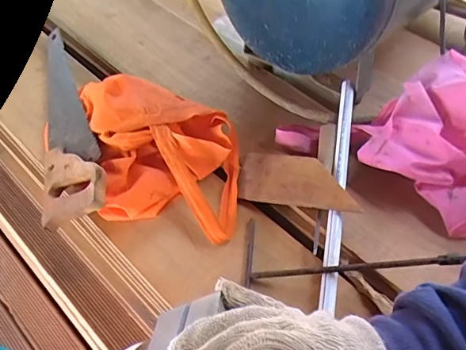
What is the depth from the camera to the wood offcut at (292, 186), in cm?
67.5
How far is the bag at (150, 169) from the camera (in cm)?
70.3
